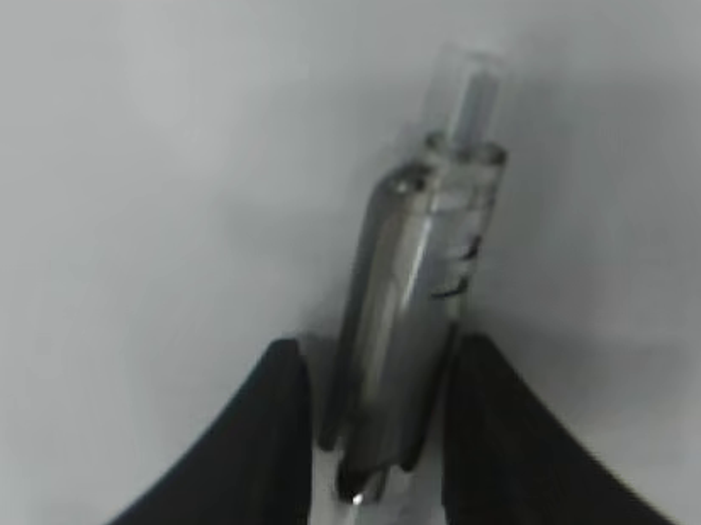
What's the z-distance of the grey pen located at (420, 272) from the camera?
Roughly 10.4 cm from the viewpoint.
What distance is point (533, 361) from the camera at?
Roughly 11.8 cm from the viewpoint.
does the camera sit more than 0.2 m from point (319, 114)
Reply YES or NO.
NO.
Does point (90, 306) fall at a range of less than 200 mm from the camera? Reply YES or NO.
YES.
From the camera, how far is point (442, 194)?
10.2 cm or so.
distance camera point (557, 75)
Depth: 10.3 cm.
